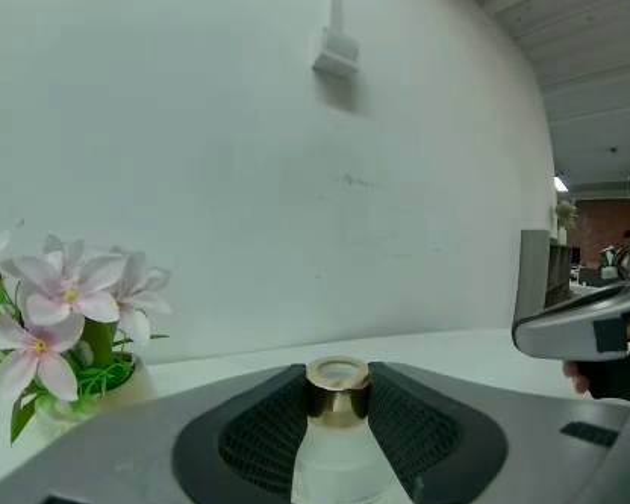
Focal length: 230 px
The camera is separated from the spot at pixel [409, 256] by 49.1 centimetres.
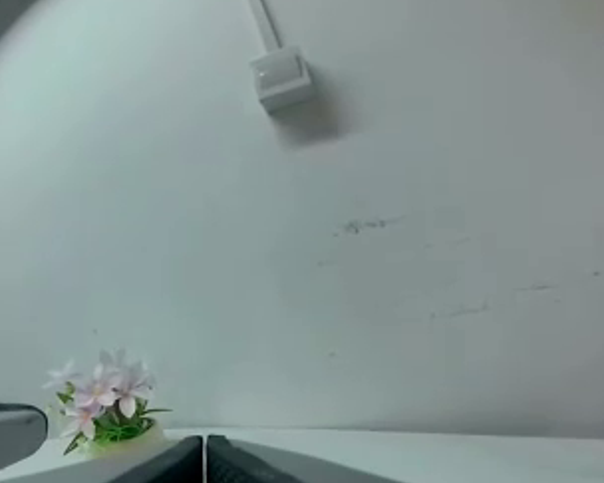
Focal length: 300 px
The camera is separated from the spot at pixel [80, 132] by 55.3 centimetres.
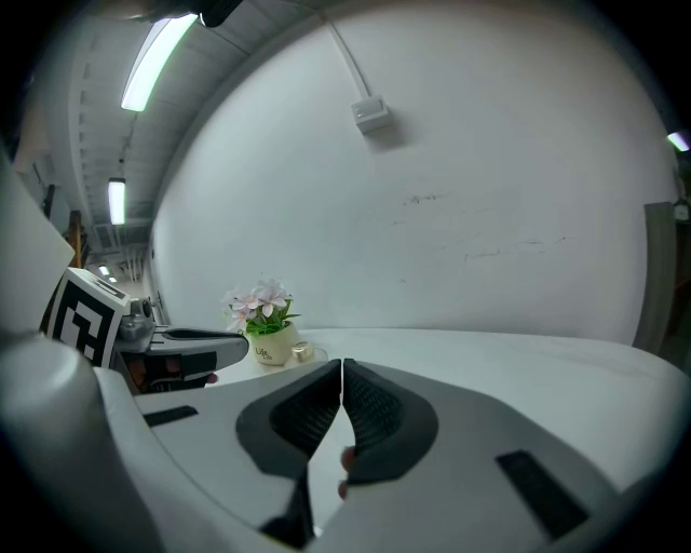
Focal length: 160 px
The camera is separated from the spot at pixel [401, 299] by 39.0 centimetres.
